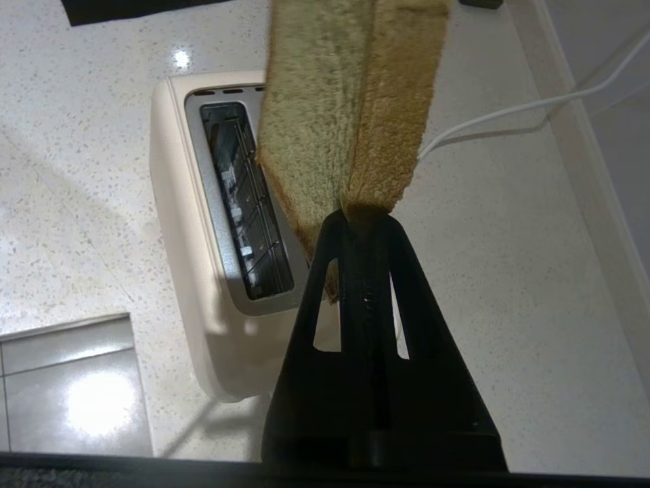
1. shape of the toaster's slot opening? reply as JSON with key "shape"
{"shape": "long narrow rectangle"}
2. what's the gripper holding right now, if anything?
a slice of bread
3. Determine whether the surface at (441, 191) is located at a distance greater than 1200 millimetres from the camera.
no
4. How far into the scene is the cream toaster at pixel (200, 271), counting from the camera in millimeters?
Depth: 260 millimetres.
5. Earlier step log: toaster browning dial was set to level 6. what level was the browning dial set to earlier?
The browning dial was set to level 6.
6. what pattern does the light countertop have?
The countertop is covered in small speckles.
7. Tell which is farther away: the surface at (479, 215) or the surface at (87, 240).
That's the surface at (479, 215).
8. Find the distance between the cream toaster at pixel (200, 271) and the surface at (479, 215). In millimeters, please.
The distance is about 401 millimetres.
